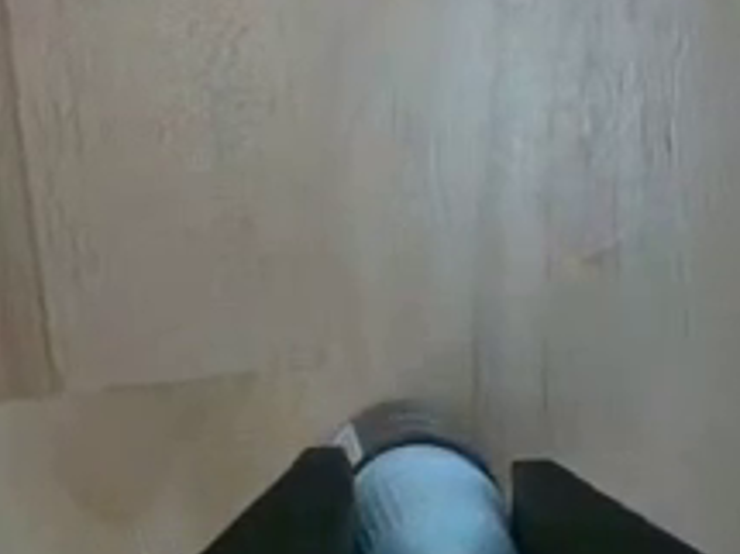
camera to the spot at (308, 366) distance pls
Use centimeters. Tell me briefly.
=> Maybe 13.6 centimeters.
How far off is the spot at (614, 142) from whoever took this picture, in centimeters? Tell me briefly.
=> About 13.7 centimeters.
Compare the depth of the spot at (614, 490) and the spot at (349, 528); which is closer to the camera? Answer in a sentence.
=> The spot at (349, 528) is closer to the camera.
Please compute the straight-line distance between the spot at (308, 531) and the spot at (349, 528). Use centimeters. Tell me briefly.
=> About 0.5 centimeters.
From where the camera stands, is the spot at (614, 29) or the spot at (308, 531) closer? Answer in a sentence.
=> The spot at (308, 531) sits closer.
